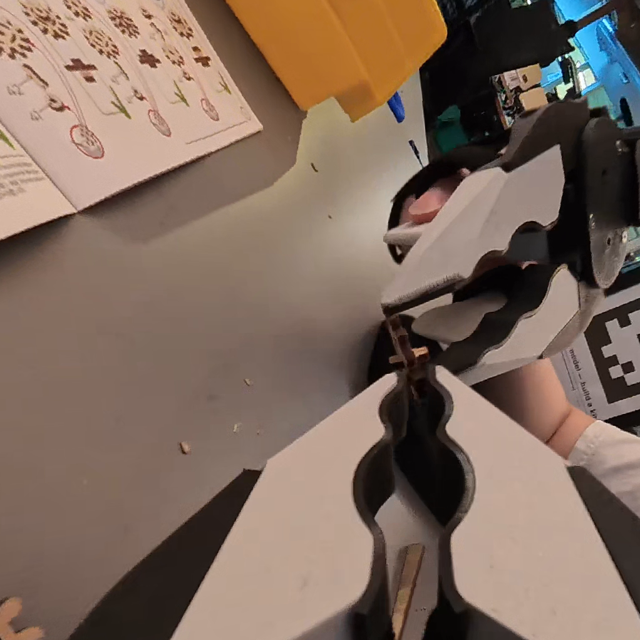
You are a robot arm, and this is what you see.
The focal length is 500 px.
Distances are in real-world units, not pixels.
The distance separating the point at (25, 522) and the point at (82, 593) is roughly 0.8 inches.
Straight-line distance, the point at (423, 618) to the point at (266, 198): 8.9 inches.
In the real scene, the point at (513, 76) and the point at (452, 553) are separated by 223.3 inches, point to point.
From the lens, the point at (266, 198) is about 10.9 inches away.
